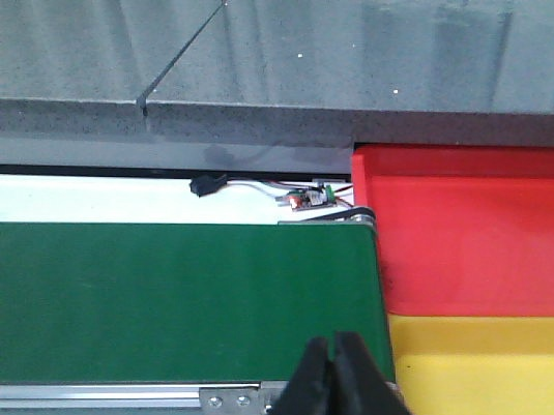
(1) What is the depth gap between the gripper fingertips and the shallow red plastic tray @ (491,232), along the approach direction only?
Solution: Around 37.9cm forward.
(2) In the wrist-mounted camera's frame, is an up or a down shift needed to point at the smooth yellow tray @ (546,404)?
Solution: The gripper should go down.
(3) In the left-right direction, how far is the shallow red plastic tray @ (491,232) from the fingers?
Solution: Something like 15.6cm to the right.
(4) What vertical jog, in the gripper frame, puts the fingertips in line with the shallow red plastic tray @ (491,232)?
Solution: It's 10.3cm down in the gripper's frame.
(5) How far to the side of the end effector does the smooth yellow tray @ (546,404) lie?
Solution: Around 14.7cm to the right.
